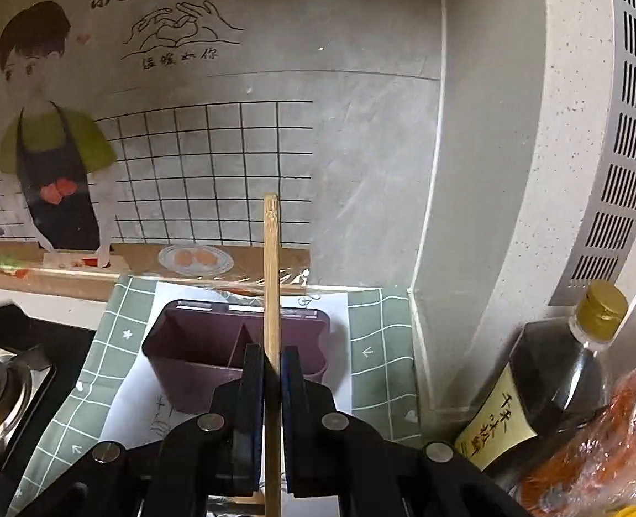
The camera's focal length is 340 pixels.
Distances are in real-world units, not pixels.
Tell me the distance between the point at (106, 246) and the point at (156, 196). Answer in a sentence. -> The point at (106, 246) and the point at (156, 196) sit about 5.6 inches from each other.
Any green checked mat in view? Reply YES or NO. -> YES
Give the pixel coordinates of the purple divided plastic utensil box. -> (217, 349)
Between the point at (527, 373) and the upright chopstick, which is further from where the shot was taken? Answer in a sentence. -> Between the point at (527, 373) and the upright chopstick, the one that lies farther from the camera is the point at (527, 373).
